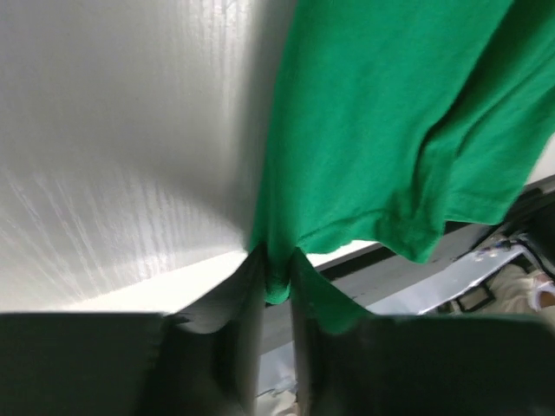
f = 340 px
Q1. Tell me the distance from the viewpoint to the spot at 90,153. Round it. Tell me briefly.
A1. The scene depth at the spot at 90,153 is 8 centimeters.

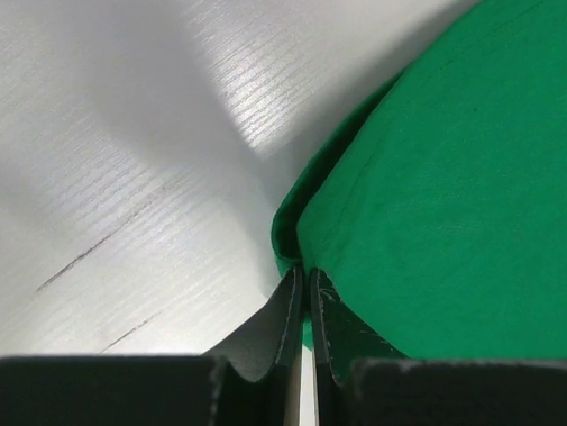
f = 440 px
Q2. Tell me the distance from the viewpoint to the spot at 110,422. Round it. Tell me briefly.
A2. The scene depth at the spot at 110,422 is 3 centimeters.

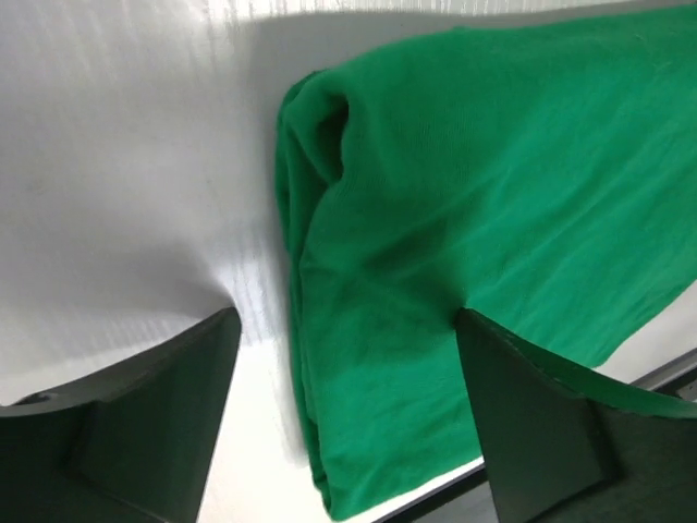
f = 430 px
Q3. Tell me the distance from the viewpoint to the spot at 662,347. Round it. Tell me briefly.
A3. The scene depth at the spot at 662,347 is 36 centimeters.

